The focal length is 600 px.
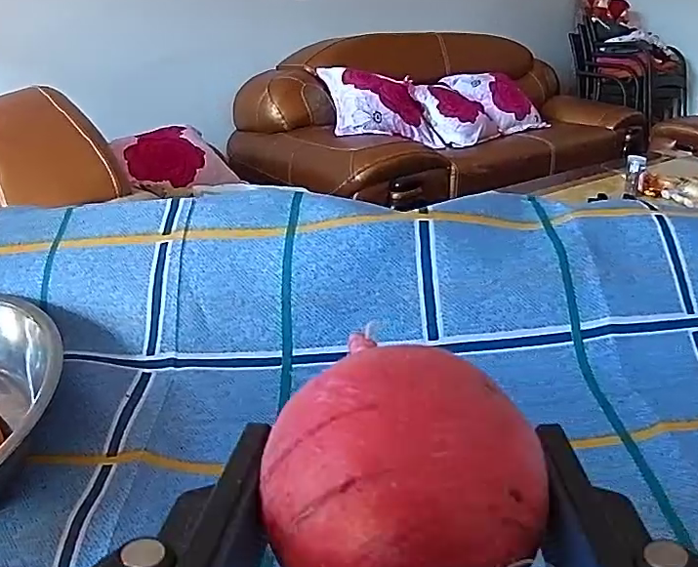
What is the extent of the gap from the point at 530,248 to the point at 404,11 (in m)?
3.070

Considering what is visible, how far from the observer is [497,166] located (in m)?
2.376

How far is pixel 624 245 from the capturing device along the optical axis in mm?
332

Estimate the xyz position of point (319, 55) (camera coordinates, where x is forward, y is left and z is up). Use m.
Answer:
(2.608, 0.146, 1.043)

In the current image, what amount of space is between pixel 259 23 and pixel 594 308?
8.591 feet

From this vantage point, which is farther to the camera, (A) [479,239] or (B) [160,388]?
(A) [479,239]

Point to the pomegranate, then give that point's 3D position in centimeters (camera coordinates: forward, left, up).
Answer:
[403,486], at (8.0, -0.7, -2.8)

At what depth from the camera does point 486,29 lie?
11.162 ft

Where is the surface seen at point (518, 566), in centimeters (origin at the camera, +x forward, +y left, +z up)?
(8.2, -2.5, -4.4)

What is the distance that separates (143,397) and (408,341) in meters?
0.143

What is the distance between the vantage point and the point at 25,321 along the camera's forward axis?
1.000ft

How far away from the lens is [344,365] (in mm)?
99

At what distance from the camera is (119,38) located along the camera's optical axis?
221.2 cm

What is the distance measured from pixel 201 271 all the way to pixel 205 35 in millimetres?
2425

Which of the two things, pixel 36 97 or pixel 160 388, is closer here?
pixel 160 388

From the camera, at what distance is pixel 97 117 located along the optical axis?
7.439 feet

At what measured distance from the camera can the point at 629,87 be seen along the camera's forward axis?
3.339 meters

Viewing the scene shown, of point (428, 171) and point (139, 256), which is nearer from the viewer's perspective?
point (139, 256)
